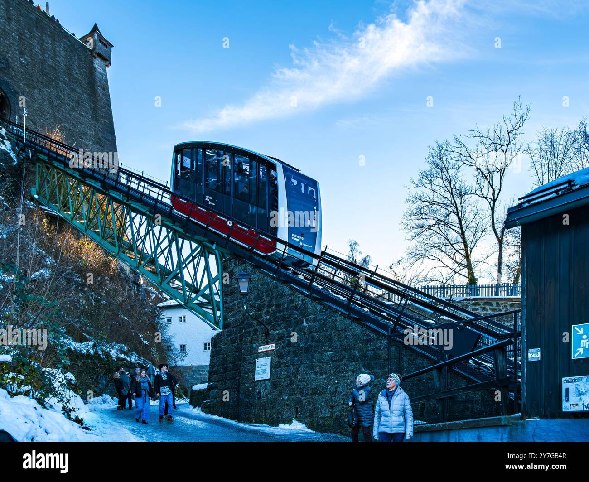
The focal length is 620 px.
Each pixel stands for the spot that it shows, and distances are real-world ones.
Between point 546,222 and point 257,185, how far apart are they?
13.2 meters

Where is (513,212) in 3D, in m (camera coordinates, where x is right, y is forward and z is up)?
(3.09, 8.79, 0.40)

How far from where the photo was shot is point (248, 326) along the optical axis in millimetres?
17766

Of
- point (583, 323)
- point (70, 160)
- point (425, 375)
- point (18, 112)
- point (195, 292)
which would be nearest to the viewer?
point (583, 323)

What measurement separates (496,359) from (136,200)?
53.5 feet

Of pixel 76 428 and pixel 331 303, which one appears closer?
pixel 76 428

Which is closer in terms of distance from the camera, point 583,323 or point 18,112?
point 583,323

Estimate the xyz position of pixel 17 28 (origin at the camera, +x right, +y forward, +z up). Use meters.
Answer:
(-16.65, 37.38, 12.78)

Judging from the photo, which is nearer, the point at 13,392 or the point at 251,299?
the point at 13,392

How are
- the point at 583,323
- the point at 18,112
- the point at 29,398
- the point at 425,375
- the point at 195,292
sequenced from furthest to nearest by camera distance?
the point at 18,112 → the point at 195,292 → the point at 425,375 → the point at 29,398 → the point at 583,323

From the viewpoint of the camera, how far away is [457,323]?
38.6 feet

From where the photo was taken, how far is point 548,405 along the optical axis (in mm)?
8086

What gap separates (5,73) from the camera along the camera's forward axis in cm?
3500

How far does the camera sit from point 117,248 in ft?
78.6

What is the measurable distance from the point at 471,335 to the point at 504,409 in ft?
8.29

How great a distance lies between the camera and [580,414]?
766cm

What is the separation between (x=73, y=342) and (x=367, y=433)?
47.1 feet

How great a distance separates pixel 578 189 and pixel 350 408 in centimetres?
741

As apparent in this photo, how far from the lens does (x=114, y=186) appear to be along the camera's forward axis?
23656 mm

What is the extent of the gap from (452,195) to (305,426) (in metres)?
19.6

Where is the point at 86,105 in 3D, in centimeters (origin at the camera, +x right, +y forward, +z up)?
(-1423, 4262, 930)

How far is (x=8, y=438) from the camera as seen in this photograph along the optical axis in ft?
24.4

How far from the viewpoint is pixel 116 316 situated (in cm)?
2969
